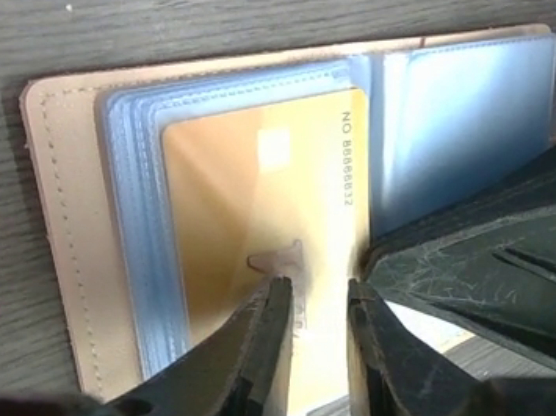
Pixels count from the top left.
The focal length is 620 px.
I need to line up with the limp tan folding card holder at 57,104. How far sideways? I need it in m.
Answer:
left: 0.050 m
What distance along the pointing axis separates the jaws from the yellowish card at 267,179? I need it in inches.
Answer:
0.8 in
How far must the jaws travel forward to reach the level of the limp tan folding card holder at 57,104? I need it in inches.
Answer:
0.5 in
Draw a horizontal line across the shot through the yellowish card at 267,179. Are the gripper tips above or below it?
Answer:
below
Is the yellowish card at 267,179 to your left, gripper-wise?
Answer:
yes
